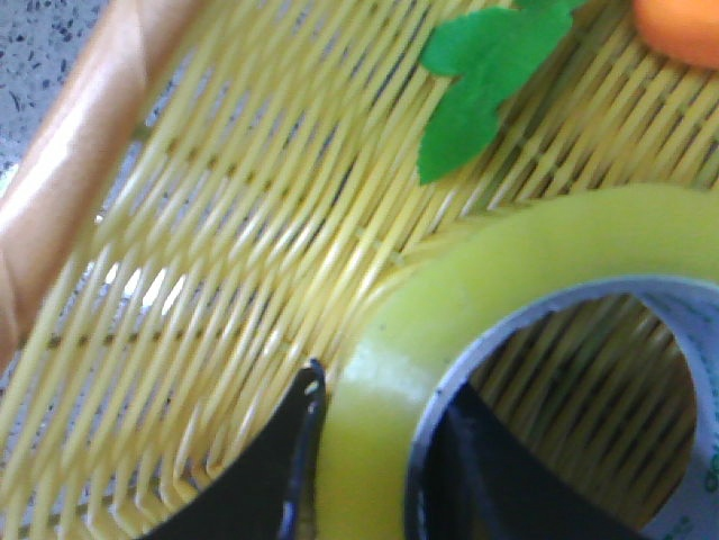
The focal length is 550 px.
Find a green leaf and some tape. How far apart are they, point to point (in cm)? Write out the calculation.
Green leaf: pixel (484, 74), depth: about 14.1 cm
Tape: pixel (493, 293), depth: about 8.6 cm
Difference in the image plane: about 5.3 cm
Depth difference = 14.1 - 8.6 = 5.5 cm
Straight-line distance = sqrt(difference in the image plane^2 + depth difference^2) = sqrt(5.3^2 + 5.5^2) = 7.6 cm
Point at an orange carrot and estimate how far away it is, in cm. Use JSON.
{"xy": [680, 29], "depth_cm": 12.2}
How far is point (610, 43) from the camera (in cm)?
14.7
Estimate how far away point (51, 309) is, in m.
0.102
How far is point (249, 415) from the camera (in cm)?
14.8
